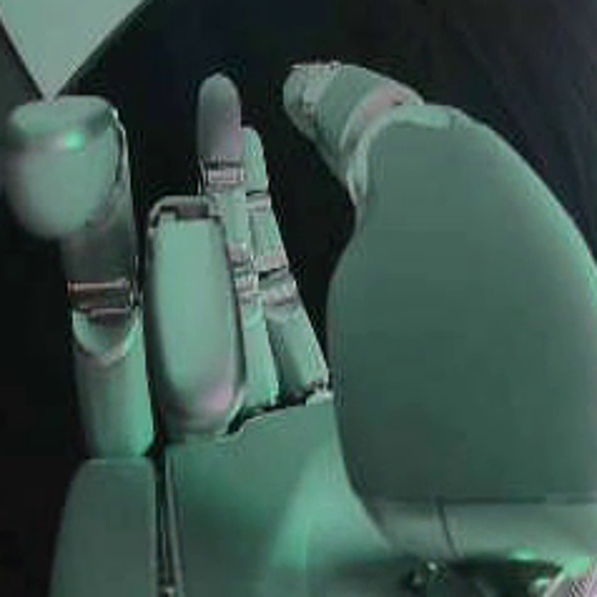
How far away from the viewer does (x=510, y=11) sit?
0.853m

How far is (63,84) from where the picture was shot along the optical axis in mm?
180

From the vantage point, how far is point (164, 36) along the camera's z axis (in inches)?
8.73

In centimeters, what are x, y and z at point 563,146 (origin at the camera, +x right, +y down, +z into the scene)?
(111.5, -46.2, 105.8)

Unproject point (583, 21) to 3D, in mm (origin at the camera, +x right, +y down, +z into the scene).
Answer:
(1670, -1216, 1189)

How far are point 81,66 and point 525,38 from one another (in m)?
1.406

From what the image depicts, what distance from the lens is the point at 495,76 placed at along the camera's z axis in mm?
823

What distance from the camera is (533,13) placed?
0.930 metres

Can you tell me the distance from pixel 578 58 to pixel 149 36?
1.985 m

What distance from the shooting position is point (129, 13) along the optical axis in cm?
19.5

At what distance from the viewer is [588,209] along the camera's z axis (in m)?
1.195

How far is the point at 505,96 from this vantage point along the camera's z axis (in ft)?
2.803

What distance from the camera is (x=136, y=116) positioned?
22.4 centimetres

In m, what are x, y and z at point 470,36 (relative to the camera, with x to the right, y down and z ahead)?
(0.505, -0.603, 0.762)

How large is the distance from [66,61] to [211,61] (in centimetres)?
12.5
